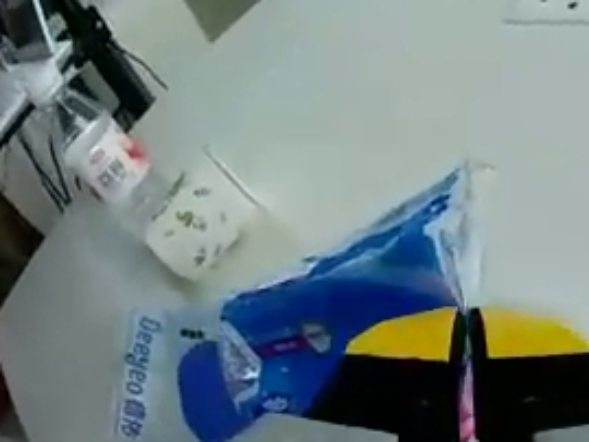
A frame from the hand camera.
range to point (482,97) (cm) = 31
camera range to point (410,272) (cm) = 14
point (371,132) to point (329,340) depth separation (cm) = 18
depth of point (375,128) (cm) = 35
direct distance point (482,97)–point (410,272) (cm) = 22
